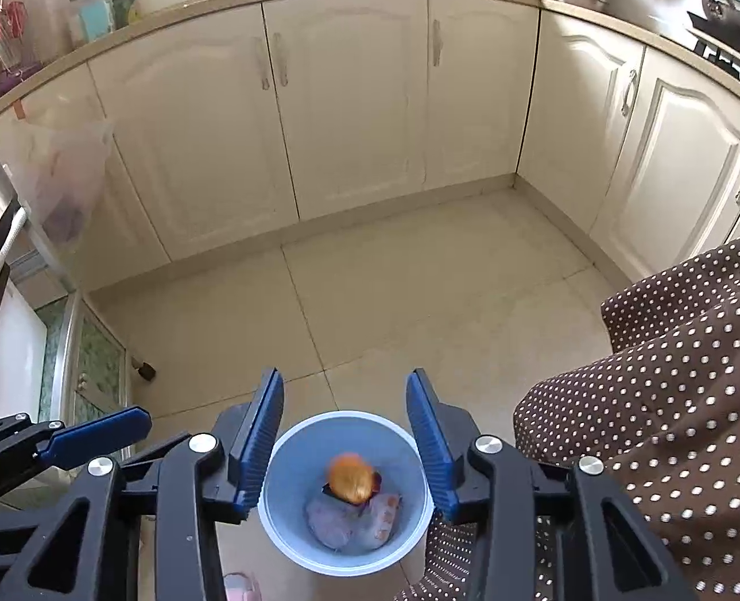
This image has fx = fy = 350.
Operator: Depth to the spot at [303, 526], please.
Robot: Approx. 22.0 inches.
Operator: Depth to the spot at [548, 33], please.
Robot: Approx. 30.9 inches.
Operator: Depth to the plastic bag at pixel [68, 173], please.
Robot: Approx. 21.5 inches.
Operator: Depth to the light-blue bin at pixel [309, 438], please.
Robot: Approx. 20.3 inches.
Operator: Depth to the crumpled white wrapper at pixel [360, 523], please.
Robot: Approx. 22.8 inches.
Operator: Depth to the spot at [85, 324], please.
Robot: Approx. 22.3 inches.
